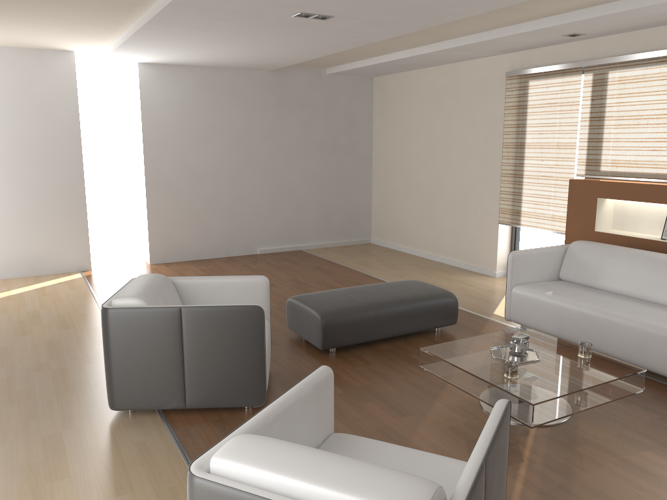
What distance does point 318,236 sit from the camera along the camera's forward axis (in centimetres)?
861

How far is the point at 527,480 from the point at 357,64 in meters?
5.98

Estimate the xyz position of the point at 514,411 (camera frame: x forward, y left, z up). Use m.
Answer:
(2.93, -0.92, -0.82)

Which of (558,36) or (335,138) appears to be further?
(335,138)

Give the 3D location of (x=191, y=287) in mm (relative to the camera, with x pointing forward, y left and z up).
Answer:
(3899, 956, -253)

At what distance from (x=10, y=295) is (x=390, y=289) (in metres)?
3.98

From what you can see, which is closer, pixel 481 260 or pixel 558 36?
pixel 558 36

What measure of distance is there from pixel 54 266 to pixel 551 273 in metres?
5.58

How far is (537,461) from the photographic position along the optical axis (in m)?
2.86

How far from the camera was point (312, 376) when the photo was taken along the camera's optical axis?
2248 mm

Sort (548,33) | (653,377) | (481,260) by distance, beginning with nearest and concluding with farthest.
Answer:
(653,377)
(548,33)
(481,260)

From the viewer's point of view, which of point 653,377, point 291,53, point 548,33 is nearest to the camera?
point 653,377

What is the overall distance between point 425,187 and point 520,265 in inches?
122

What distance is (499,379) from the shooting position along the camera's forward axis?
3.11m

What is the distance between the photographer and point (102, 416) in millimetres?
3336

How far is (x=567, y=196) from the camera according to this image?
578cm

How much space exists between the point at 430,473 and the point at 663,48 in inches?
174

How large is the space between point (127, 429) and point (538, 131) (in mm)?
4872

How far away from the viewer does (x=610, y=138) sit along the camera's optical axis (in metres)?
5.31

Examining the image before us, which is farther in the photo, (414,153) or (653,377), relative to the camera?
(414,153)

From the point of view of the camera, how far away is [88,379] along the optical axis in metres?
3.85

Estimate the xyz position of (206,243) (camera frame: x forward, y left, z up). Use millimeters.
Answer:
(7798, 1710, 92)

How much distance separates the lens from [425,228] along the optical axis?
7.86 meters
